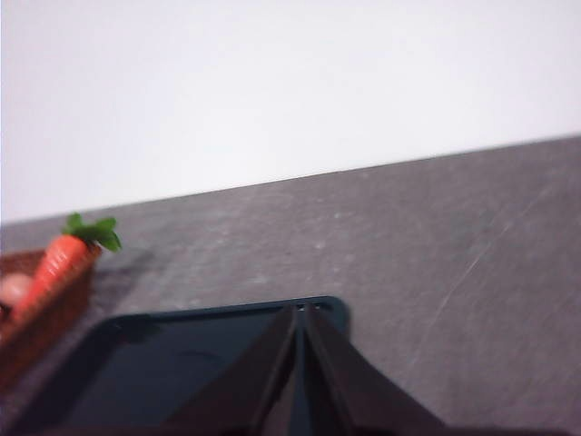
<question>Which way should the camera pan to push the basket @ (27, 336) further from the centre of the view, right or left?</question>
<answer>right</answer>
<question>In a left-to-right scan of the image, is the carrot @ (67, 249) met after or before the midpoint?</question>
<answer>before</answer>
